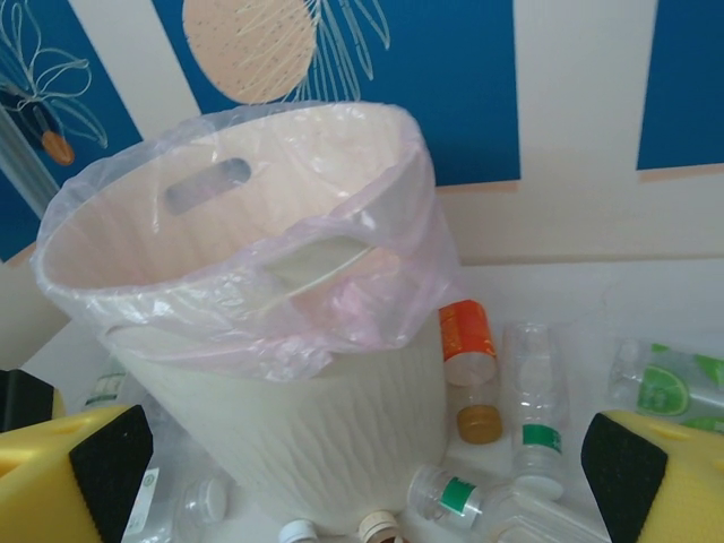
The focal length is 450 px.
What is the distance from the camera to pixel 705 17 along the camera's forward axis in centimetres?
40.4

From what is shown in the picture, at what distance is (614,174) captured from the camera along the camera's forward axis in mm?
512

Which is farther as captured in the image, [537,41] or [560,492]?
[537,41]

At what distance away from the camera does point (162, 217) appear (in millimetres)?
367

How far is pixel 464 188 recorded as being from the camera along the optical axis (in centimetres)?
57.6

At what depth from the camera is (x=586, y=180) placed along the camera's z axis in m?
0.526

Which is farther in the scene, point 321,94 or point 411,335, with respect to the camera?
point 321,94

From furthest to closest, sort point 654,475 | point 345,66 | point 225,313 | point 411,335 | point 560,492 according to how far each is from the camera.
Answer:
point 345,66 > point 560,492 > point 411,335 > point 225,313 > point 654,475

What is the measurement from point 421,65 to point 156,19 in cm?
33.9

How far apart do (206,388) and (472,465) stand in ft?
0.895

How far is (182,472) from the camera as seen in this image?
0.429 meters

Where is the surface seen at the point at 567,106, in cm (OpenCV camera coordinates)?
(22.6, -18.0, 48.2)

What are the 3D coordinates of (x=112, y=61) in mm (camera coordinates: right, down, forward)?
(-341, -289, 607)

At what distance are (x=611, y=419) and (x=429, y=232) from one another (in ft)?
0.551

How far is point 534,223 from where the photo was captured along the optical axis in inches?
22.78

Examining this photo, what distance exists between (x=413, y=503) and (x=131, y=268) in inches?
11.69

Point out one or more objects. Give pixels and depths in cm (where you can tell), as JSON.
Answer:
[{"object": "clear green-banded bottle", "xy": [534, 396]}, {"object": "bin", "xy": [259, 339], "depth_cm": 21.4}, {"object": "orange-labelled bottle", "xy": [466, 337], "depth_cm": 45.3}]

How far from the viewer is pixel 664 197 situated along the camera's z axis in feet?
1.676
